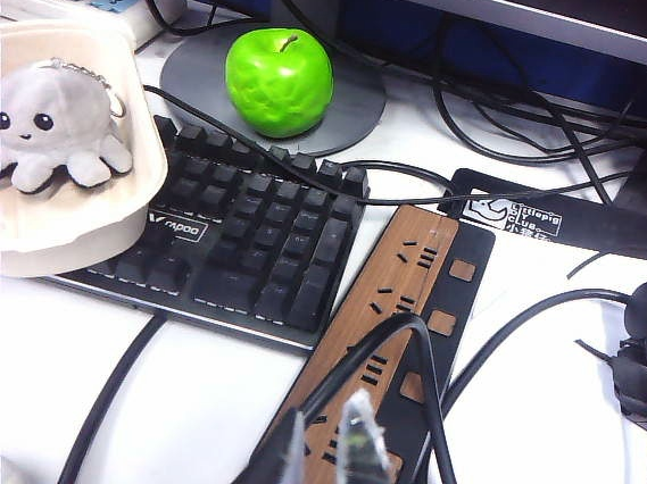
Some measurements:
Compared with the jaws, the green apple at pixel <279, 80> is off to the left.
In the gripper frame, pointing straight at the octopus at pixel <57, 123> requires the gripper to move down.
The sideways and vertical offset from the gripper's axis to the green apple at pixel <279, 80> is 6.1cm to the left and 3.0cm down.
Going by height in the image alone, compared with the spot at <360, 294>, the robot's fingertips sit lower.
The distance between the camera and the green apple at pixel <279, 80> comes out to 36.3cm.
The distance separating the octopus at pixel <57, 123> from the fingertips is 26.4cm.
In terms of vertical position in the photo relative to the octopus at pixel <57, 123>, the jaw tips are further down.
